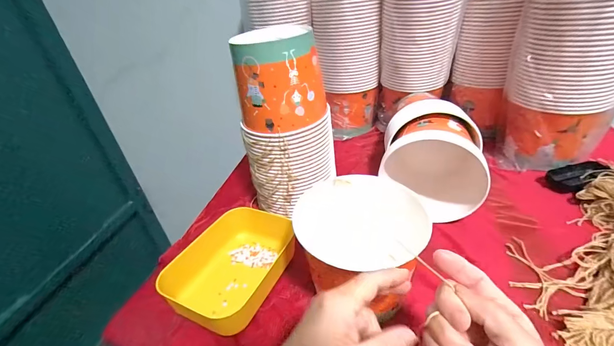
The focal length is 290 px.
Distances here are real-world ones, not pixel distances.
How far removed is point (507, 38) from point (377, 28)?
0.898 feet

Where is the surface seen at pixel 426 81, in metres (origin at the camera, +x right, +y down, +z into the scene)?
(0.286, -0.219, 0.688)

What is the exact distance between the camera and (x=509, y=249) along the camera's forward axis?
0.45 metres

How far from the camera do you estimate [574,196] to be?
51.7 centimetres

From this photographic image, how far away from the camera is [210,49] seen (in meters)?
0.86

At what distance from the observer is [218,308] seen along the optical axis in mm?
406

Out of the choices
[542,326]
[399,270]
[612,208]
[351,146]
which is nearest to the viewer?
[399,270]

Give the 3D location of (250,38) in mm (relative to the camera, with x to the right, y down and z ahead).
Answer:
(-88, -211, 452)

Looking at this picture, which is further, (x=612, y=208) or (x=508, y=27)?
(x=508, y=27)

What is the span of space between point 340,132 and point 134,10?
1.843ft

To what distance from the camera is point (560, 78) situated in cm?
51.5

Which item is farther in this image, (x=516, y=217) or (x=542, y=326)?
(x=516, y=217)

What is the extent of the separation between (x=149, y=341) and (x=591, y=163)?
84.0 cm

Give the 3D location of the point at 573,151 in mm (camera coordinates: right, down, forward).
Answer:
(526, -43, 570)

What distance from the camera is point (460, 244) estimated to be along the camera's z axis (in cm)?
46.8

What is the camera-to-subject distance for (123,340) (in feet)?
1.27

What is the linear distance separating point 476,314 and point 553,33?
544 millimetres

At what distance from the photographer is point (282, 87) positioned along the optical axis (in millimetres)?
429

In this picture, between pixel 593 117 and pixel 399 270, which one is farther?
pixel 593 117

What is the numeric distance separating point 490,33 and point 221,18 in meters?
0.69

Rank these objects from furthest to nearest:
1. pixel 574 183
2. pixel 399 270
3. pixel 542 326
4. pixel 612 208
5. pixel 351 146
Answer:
pixel 351 146 > pixel 574 183 > pixel 612 208 > pixel 542 326 > pixel 399 270

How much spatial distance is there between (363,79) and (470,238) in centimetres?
46.8

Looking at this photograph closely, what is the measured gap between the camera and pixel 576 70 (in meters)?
0.50
